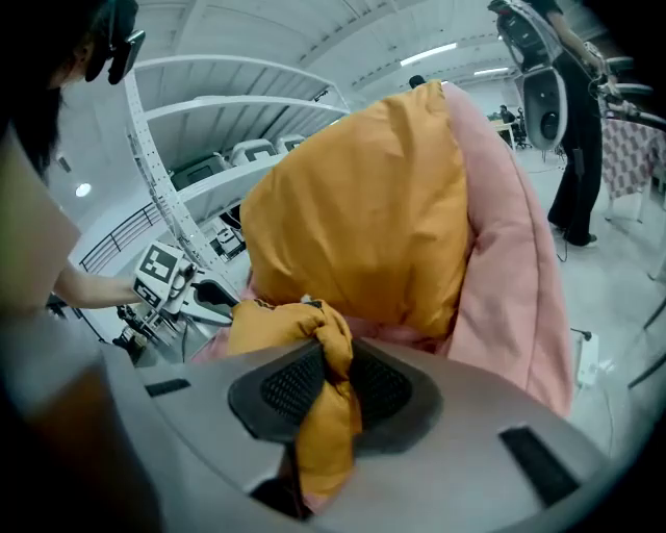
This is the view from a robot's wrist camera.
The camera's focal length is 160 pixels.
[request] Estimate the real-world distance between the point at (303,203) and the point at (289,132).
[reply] Approx. 168.4 centimeters.
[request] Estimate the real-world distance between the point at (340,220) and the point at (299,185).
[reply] Approx. 9.1 centimeters.
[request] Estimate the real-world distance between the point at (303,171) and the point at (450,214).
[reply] Approx. 20.8 centimeters.
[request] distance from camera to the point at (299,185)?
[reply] Approx. 22.6 centimeters.
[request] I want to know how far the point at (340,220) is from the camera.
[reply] Approx. 20.8 centimeters.
